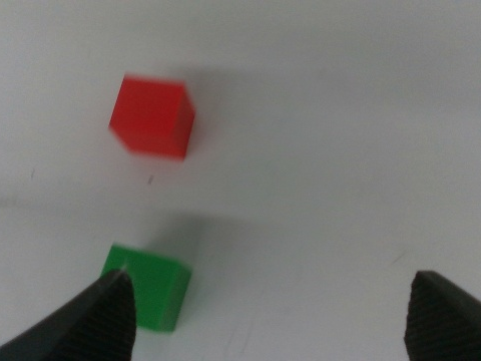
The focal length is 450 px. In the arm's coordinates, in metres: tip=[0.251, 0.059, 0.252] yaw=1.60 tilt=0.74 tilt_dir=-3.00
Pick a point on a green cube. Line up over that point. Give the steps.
Green cube: pixel (149, 289)
Going straight down, the gripper lands at: (290, 339)
Error right in the image ≈ -0.090 m
Error up in the image ≈ 0.029 m
Image right, in the arm's axes = (cos(yaw), sin(yaw)) = (cos(1.60), sin(1.60)) = (-0.029, 1.000)
Image up, in the arm's axes = (-sin(yaw), cos(yaw)) = (-1.000, -0.029)
Move = error right × image right + error up × image up = -0.090 × (-0.029, 1.000) + 0.029 × (-1.000, -0.029) = (-0.026, -0.091) m
New position = tip + move = (0.251, 0.059) + (-0.026, -0.091) = (0.225, -0.032) m
Distance to move = √((-0.026)² + (-0.091)²) = 0.095 m
Lined up already (within 0.02 m)? 0.095 ≥ 0.02, so no
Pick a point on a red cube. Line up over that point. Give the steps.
Red cube: pixel (152, 116)
Going straight down, the gripper lands at: (290, 339)
Error right in the image ≈ -0.095 m
Error up in the image ≈ 0.151 m
Image right, in the arm's axes = (cos(yaw), sin(yaw)) = (cos(1.60), sin(1.60)) = (-0.029, 1.000)
Image up, in the arm's axes = (-sin(yaw), cos(yaw)) = (-1.000, -0.029)
Move = error right × image right + error up × image up = -0.095 × (-0.029, 1.000) + 0.151 × (-1.000, -0.029) = (-0.148, -0.099) m
New position = tip + move = (0.251, 0.059) + (-0.148, -0.099) = (0.103, -0.040) m
Distance to move = √((-0.148)² + (-0.099)²) = 0.178 m
Lined up already (within 0.02 m)? 0.178 ≥ 0.02, so no
